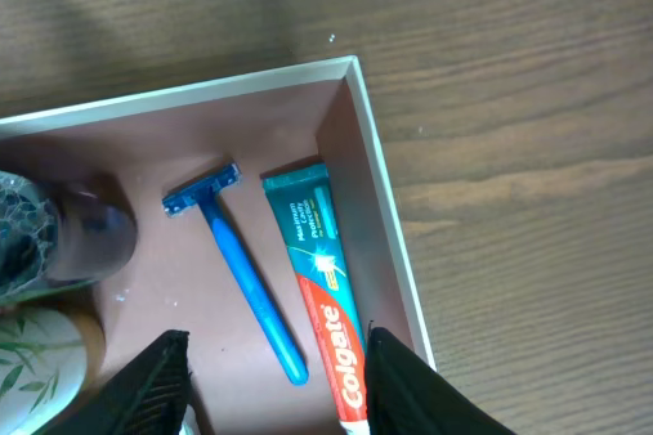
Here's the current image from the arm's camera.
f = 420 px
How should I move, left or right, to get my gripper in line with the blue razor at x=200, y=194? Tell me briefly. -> Easy: left.
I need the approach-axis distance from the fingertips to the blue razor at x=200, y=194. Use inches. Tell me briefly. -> Around 5 inches to go.
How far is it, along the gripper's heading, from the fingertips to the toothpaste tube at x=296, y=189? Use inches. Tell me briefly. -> Still 5 inches.
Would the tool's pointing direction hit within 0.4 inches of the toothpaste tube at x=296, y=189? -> no
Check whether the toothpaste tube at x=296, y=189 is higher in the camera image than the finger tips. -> Yes.
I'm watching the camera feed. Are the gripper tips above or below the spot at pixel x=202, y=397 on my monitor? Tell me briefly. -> The gripper tips appear above the spot at pixel x=202, y=397 in the camera image.
